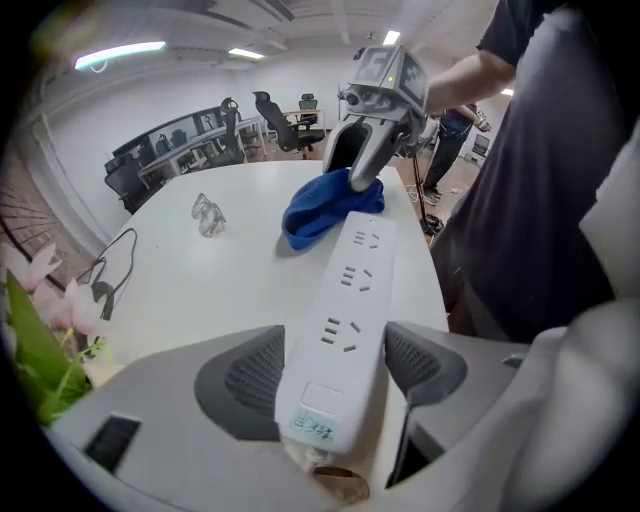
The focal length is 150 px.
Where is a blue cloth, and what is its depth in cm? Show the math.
Position in the image: (323, 203)
Endpoints: (317, 177), (338, 221)
Apparent span = √((338 − 317)² + (221 − 177)²) = 49 px
True span ≈ 6.1 cm
Depth = focal length × true span ÷ apparent span = 150 × 6.1 ÷ 49 = 18.7 cm
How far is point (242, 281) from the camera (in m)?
0.145
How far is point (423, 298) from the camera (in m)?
0.131
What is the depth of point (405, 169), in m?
2.031
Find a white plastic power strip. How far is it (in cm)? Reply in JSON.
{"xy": [343, 315], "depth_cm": 9.6}
